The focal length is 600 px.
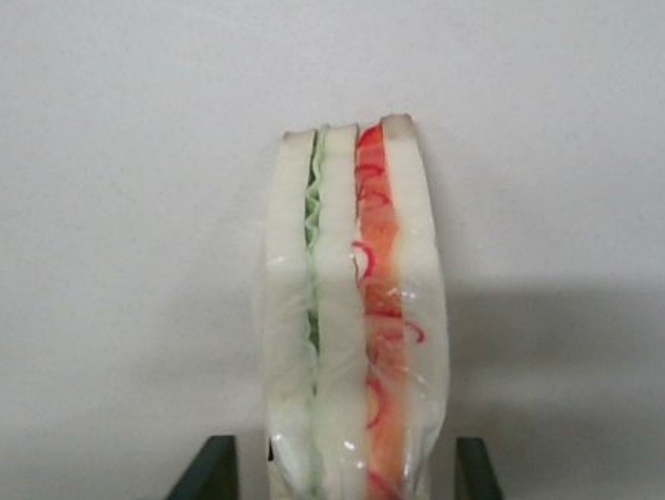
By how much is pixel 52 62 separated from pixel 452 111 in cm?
13.9

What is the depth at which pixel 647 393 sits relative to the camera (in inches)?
8.58

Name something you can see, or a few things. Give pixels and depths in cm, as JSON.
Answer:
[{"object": "sandwich", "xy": [353, 327], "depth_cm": 15.0}, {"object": "tray", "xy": [129, 126], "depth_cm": 21.8}]

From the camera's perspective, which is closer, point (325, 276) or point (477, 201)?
point (325, 276)

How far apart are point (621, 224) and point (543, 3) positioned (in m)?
0.08

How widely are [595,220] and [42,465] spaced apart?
0.756ft

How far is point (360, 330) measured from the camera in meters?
0.15

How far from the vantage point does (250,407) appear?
229 mm

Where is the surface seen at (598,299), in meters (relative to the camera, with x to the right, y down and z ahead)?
(0.100, 0.019, 0.214)

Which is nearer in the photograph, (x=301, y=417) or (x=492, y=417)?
(x=301, y=417)

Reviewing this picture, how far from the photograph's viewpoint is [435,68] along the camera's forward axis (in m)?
0.21

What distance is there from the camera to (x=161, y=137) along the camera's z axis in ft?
0.71

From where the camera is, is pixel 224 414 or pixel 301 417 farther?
pixel 224 414

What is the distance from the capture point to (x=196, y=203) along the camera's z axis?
0.722ft

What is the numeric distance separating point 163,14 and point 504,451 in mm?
203

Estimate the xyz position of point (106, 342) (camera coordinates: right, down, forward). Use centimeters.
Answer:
(-8.4, 3.5, 23.0)

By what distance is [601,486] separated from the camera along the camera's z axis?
224 mm

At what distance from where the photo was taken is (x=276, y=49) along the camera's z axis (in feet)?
0.69
